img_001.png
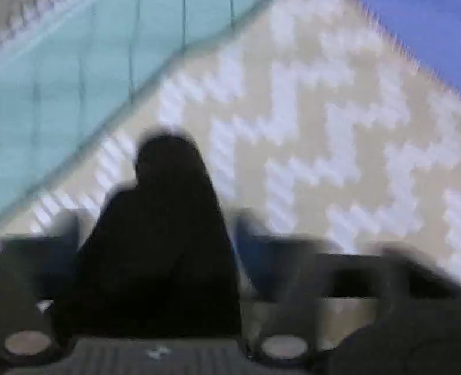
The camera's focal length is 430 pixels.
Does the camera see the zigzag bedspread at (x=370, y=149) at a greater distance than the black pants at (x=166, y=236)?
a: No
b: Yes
b
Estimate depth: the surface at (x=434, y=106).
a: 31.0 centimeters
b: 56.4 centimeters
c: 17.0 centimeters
c
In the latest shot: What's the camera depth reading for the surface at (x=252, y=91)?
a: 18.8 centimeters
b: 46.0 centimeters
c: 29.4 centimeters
a
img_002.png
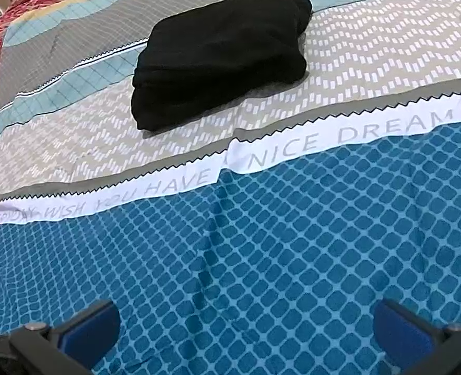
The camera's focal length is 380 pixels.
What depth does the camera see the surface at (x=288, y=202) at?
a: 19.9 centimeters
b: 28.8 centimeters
b
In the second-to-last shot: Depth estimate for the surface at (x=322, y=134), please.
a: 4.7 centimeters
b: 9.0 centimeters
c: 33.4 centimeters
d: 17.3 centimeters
d
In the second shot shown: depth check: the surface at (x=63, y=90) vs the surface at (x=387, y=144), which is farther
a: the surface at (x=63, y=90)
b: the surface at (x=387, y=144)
a
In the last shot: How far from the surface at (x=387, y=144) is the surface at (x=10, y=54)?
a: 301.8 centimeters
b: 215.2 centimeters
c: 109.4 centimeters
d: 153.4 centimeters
c
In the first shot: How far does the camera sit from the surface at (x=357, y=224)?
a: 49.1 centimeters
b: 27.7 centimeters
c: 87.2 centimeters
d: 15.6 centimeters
d
